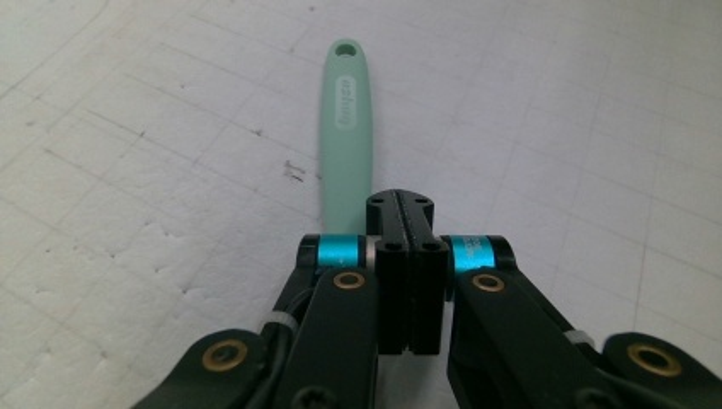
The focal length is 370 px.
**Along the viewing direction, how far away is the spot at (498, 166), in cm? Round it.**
It's about 13 centimeters away.

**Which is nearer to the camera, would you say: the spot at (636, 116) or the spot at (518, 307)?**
That would be the spot at (518, 307).

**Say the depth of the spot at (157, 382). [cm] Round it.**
It's roughly 9 centimeters from the lens.

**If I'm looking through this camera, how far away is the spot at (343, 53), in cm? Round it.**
Estimated at 15 centimeters.

